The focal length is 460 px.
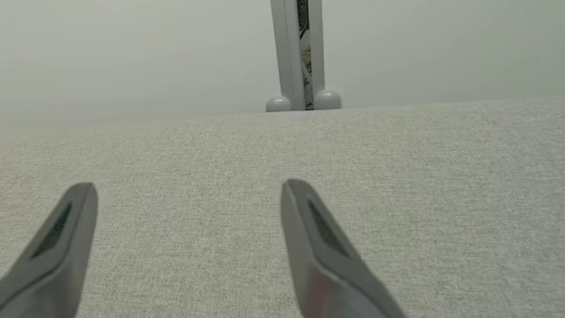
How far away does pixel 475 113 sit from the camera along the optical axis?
15.71 inches

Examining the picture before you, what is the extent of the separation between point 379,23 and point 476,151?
0.360 metres

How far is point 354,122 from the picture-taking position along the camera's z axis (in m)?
0.394

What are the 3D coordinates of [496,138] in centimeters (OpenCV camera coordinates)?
(14.6, -1.4, 35.5)

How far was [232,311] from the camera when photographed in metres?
0.230

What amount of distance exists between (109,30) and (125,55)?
4.4cm

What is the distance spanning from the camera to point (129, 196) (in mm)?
317

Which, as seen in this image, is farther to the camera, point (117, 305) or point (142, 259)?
point (142, 259)

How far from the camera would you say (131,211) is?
301 millimetres

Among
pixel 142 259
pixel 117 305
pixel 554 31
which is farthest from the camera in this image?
pixel 554 31

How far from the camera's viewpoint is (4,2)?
2.064 ft

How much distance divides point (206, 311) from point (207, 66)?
50.9 cm

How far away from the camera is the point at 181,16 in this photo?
0.640m

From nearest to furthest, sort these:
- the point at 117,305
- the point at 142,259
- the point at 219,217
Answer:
1. the point at 117,305
2. the point at 142,259
3. the point at 219,217

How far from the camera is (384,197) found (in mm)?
298

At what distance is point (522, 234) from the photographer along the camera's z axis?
269 mm

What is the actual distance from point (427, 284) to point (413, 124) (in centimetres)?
16.9

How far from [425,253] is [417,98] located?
489 millimetres

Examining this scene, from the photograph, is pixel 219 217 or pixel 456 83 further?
pixel 456 83

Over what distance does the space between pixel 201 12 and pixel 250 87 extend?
0.444 ft

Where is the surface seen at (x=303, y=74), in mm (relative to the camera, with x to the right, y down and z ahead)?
(28, -127, 708)

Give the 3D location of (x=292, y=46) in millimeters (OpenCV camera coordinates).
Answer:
(12, -162, 673)
